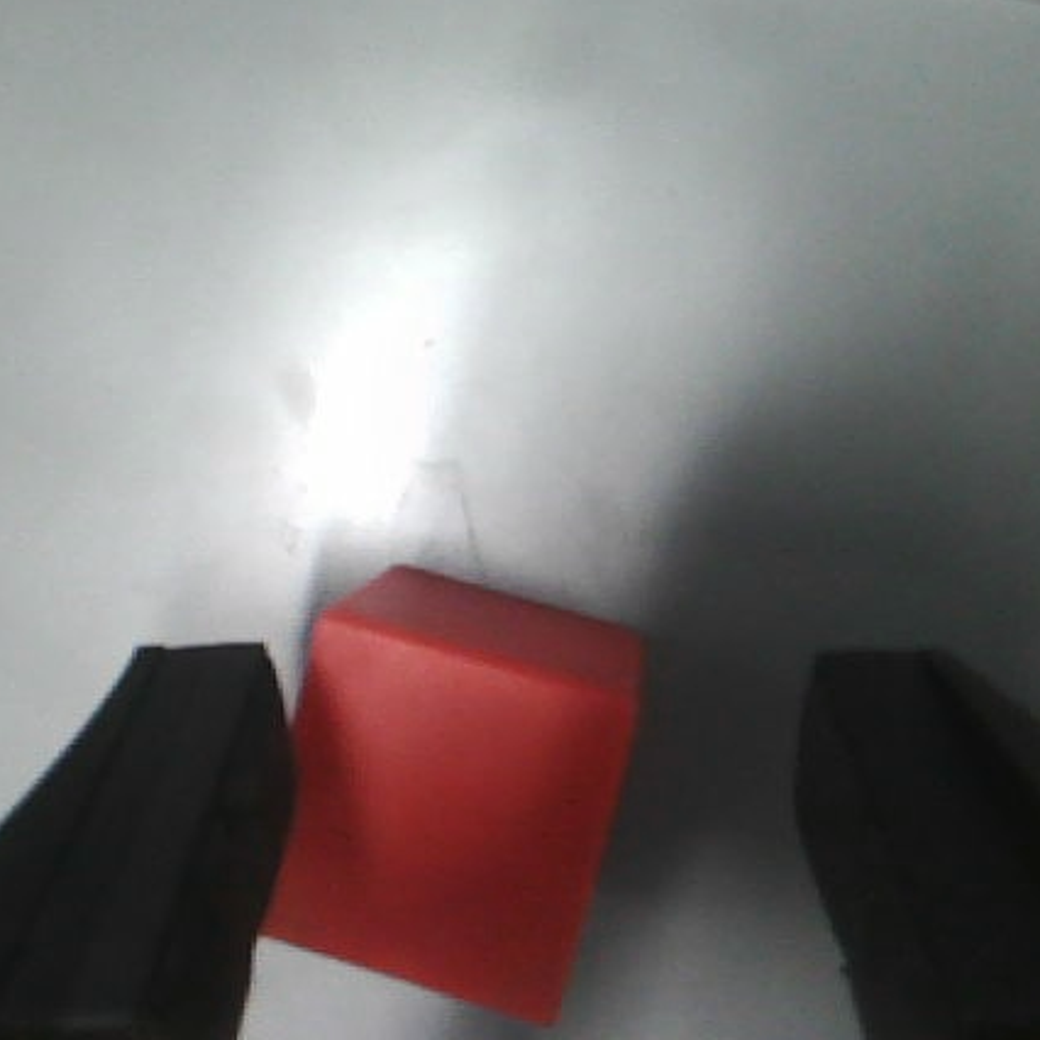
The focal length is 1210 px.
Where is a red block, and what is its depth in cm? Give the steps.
Pixel: (465, 721)
Edges: (395, 976), (499, 594)
Apparent size = √((499 - 395)² + (976 - 594)²) = 396 px
Real size ≈ 4.6 cm
Distance from the camera = focal length × real size / apparent size = 1210 × 4.6 / 396 = 14.1 cm
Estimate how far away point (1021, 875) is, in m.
0.08
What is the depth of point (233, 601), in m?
0.17
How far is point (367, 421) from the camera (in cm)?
16.7
